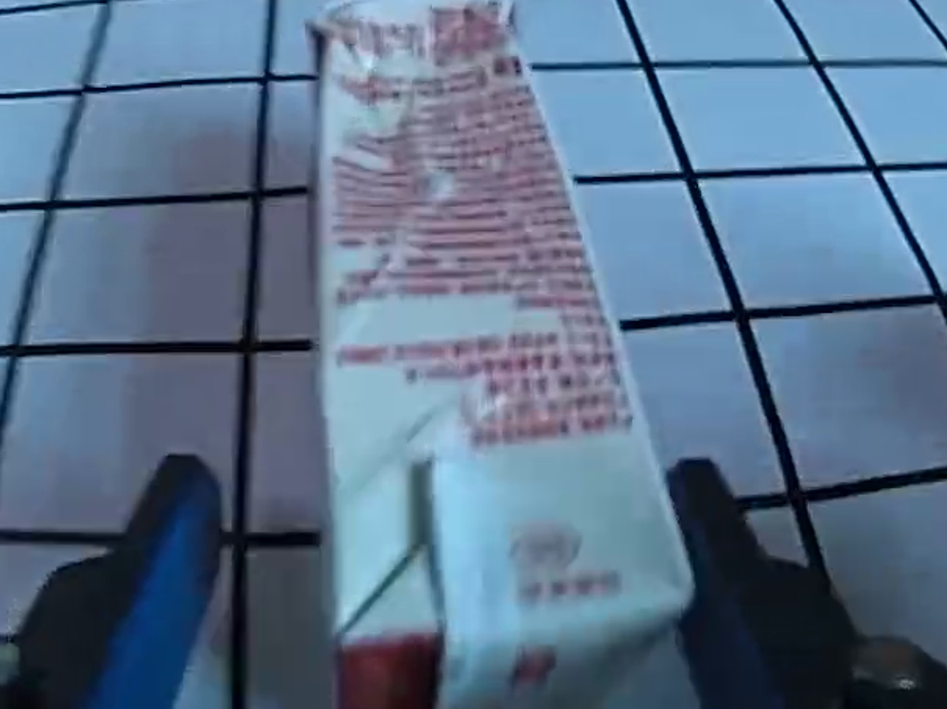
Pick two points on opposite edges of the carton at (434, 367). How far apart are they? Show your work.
Actual size ~ 3.4 cm
Edges: (318, 375), (624, 356)
Size in pixels = sqrt((624 - 318)**2 + (375 - 356)**2) = 307 px
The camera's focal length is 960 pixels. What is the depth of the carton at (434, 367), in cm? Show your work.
Depth = focal length * actual size / size in pixels = 960 * 3.4 / 307 = 10.6 cm
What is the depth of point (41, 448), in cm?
15.5
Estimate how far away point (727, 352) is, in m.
0.168
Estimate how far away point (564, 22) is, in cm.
23.9
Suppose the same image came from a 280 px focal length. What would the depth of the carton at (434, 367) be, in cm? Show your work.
Depth = focal length * actual size / size in pixels = 280 * 3.4 / 307 = 3.1 cm
